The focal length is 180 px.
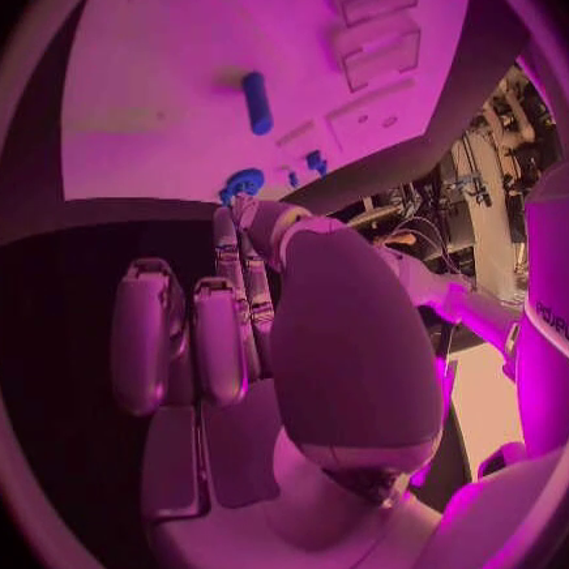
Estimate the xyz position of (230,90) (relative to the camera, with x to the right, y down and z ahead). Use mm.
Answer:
(-45, -124, 103)

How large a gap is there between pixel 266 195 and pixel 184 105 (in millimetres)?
259

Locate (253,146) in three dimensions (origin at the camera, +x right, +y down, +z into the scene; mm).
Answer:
(-39, -135, 188)

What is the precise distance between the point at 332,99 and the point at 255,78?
0.095 m

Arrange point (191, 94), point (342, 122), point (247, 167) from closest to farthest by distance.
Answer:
point (191, 94)
point (342, 122)
point (247, 167)

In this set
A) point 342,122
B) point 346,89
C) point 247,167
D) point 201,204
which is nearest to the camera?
point 346,89

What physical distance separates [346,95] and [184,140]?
0.563 feet

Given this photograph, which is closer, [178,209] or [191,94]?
[191,94]

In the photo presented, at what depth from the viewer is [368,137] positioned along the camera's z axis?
0.216 metres

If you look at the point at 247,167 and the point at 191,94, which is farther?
the point at 247,167

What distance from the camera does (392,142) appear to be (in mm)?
242

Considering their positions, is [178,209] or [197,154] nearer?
[197,154]

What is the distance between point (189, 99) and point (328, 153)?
0.215 m

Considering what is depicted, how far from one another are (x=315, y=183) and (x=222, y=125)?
10.56 inches

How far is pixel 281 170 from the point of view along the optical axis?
26.7 cm

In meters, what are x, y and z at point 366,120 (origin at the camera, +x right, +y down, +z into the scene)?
(0.104, -0.168, 0.172)

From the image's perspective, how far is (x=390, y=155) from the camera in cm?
30.0

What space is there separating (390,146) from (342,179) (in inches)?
5.62

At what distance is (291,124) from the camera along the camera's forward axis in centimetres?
16.7

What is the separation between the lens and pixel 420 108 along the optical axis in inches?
5.98

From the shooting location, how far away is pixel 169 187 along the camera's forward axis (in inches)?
7.68

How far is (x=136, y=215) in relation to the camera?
22.6 cm

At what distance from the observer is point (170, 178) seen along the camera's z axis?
0.179 meters
